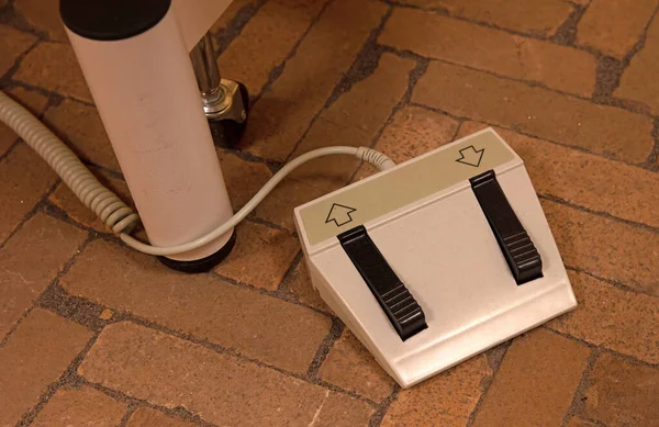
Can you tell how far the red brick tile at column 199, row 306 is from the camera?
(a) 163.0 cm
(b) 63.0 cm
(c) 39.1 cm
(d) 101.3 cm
d
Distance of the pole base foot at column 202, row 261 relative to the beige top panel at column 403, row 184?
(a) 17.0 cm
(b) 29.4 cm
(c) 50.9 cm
a
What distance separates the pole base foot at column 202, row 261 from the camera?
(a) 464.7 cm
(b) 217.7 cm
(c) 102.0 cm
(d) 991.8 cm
c
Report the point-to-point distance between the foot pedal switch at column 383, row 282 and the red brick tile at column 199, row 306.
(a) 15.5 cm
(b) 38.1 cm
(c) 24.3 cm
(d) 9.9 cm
a
